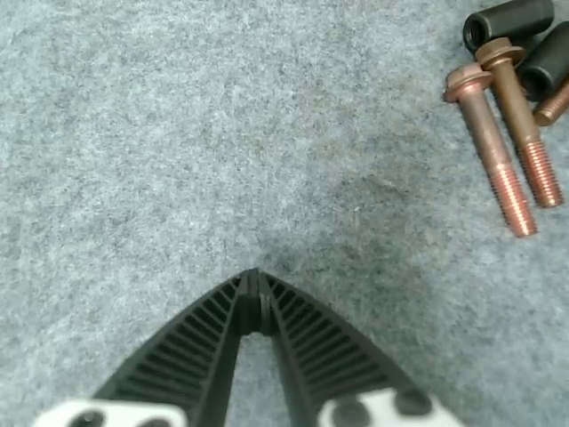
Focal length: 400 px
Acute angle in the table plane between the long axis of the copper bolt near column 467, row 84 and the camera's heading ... 9 degrees
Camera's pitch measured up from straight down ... 17 degrees
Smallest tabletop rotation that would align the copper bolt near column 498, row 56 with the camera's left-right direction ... 74 degrees
